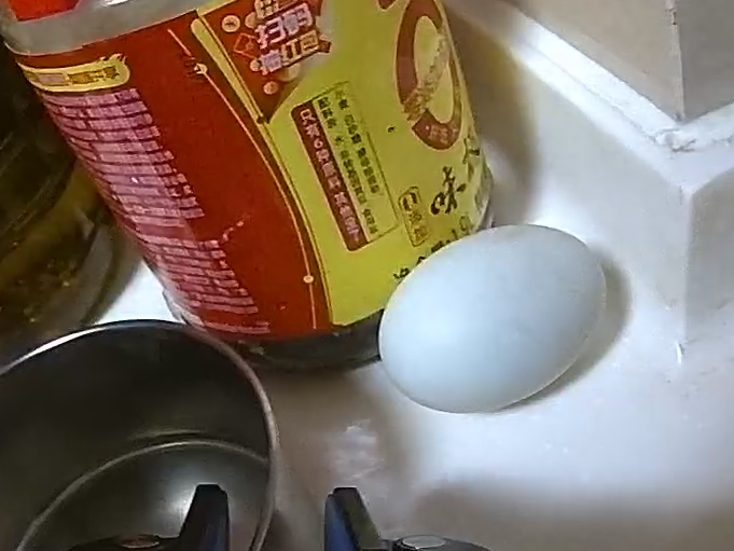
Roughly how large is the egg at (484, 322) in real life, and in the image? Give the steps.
True size ≈ 6.3 cm
Edges: (383, 367), (603, 271)
Apparent size = √((603 − 383)² + (367 − 271)²) = 240 px
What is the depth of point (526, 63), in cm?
22.5
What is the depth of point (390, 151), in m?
0.194
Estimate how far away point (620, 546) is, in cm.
17.1
